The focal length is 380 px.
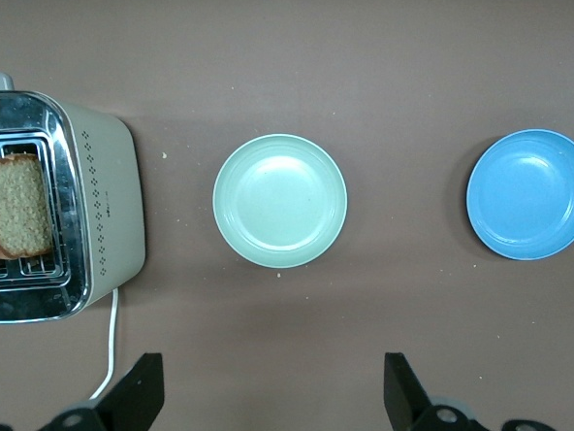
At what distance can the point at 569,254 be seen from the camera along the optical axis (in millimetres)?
579

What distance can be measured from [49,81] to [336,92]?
1.392 ft

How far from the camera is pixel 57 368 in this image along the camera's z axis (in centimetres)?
61.3

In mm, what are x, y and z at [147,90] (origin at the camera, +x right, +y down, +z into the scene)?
(-206, -185, 562)

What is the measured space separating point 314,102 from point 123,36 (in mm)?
295

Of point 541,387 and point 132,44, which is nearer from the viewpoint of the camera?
point 132,44

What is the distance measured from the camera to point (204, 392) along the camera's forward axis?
0.616m

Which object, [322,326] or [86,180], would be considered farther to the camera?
[322,326]

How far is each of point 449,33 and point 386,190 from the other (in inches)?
9.78

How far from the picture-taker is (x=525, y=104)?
0.554 m

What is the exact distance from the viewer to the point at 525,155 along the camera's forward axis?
0.554 m

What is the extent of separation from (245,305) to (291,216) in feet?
0.523

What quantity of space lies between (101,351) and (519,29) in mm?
814

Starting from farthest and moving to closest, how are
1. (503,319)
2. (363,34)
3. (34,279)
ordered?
(503,319) → (363,34) → (34,279)

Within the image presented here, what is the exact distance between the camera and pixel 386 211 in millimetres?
577

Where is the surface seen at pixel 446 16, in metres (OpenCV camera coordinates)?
(0.235, -0.292, 0.543)

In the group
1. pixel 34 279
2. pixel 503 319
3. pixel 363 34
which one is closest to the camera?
pixel 34 279

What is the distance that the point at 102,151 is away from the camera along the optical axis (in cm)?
45.8

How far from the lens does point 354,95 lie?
558 millimetres

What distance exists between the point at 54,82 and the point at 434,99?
0.565 metres

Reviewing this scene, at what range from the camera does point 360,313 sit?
59.6cm

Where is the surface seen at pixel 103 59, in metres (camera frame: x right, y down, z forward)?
(-0.269, -0.228, 0.558)

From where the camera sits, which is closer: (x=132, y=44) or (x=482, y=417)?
(x=132, y=44)
